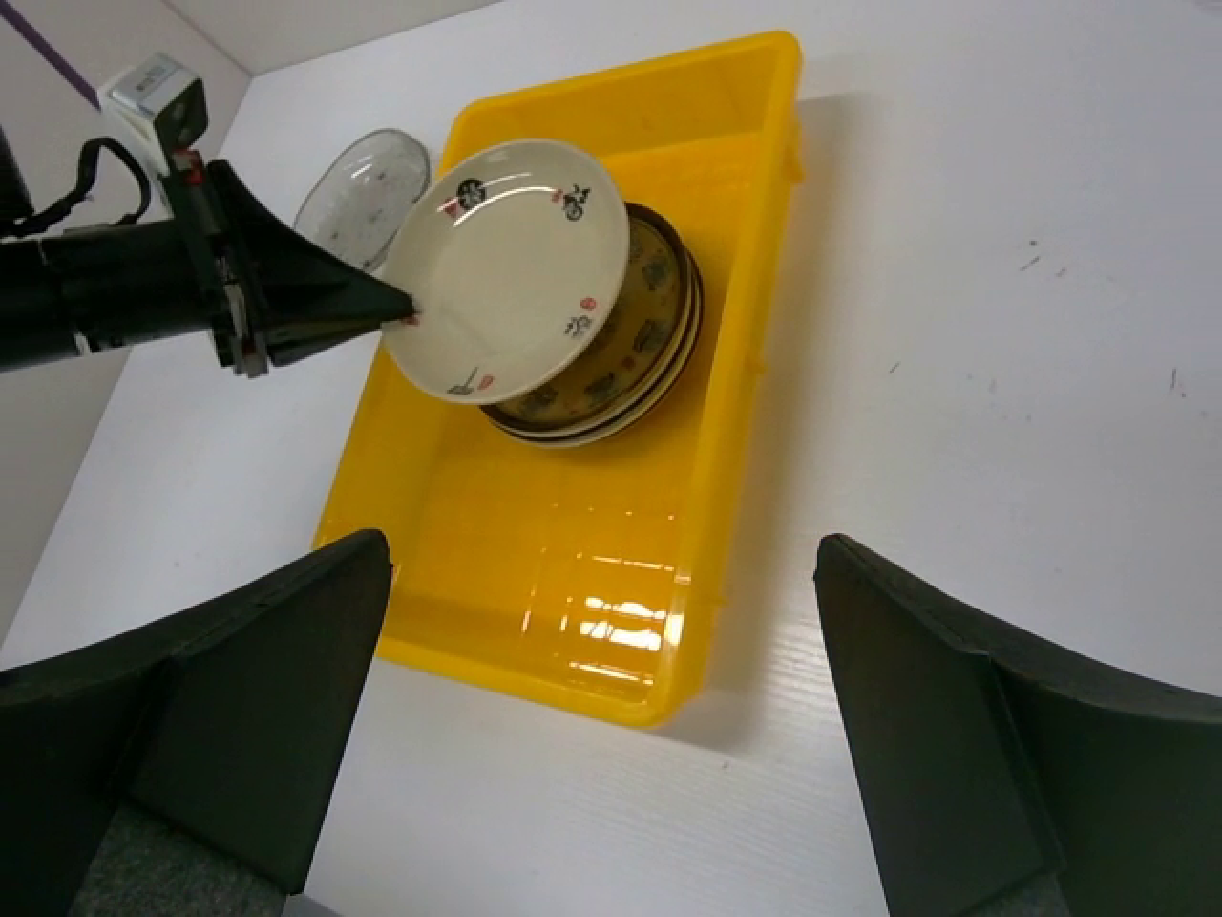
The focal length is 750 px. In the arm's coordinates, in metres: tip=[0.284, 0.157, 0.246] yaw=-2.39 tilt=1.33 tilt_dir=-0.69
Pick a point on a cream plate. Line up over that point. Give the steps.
Cream plate: at (510, 253)
Spot straight below the gripper: (863, 683)
Error right in the image ~ -0.141 m
Error up in the image ~ 0.224 m
Image right, in the arm's axes = (cos(yaw), sin(yaw)) = (cos(-2.39), sin(-2.39)) = (-0.731, -0.683)
Image up, in the arm's axes = (-sin(yaw), cos(yaw)) = (0.683, -0.731)
Move = error right * image right + error up * image up = -0.141 * (-0.731, -0.683) + 0.224 * (0.683, -0.731) = (0.256, -0.067) m
Target = tip + move = (0.284, 0.157) + (0.256, -0.067) = (0.540, 0.090) m
Length of the move = sqrt(0.256**2 + (-0.067)**2) = 0.265 m
Lined up before moving (within 0.02 m)? 0.265 >= 0.02, so no
